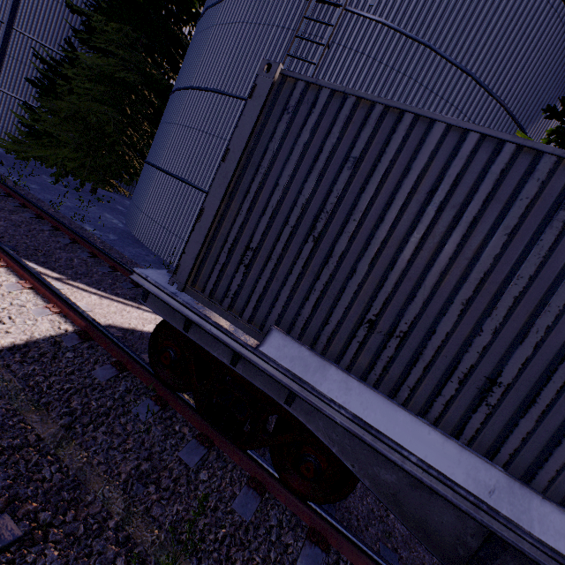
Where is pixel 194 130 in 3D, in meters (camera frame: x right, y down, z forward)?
(-3.05, -5.28, 9.80)

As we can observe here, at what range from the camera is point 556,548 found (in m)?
2.01

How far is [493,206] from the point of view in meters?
2.31

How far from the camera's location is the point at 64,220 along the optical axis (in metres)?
8.64

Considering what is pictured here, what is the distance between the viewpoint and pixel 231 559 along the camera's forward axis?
8.07 feet

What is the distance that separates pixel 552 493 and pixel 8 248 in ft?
25.5

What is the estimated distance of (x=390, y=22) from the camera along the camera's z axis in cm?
771

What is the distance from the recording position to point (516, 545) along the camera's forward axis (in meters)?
2.06

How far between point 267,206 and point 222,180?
2.00ft

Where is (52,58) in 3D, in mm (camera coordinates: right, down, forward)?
(-10894, -10602, 13383)

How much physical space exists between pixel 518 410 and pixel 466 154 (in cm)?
212

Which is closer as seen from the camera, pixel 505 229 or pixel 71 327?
pixel 505 229

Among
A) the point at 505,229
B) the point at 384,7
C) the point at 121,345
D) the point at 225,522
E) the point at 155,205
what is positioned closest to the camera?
the point at 505,229

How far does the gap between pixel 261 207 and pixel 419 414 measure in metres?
2.50

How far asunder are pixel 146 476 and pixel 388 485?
2.30 m

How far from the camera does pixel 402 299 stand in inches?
101

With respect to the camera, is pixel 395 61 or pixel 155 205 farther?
pixel 155 205

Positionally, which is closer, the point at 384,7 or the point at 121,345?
the point at 121,345

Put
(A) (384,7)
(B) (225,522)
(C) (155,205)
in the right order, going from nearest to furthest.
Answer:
1. (B) (225,522)
2. (A) (384,7)
3. (C) (155,205)

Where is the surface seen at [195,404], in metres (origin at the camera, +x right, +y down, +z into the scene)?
(-1.01, 1.42, 3.28)

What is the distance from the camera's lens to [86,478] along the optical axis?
2590mm

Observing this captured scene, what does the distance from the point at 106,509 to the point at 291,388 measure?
6.11 ft

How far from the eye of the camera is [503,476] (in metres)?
2.23
